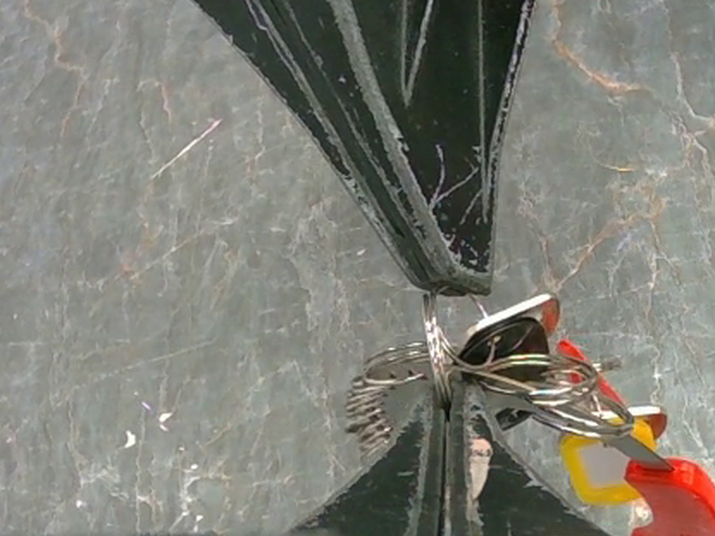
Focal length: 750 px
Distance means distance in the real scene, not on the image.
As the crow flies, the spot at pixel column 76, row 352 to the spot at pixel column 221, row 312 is 4.2 in.
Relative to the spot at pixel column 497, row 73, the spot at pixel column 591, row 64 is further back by 13.8 in.
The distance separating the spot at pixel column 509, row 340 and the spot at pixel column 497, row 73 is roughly 2.1 in.
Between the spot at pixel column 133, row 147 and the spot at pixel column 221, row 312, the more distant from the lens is the spot at pixel column 133, row 147.
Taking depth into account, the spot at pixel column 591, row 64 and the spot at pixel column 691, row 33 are 2.7 in apart.
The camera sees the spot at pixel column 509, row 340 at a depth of 5.7 in.
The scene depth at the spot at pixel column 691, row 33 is 19.0 in.
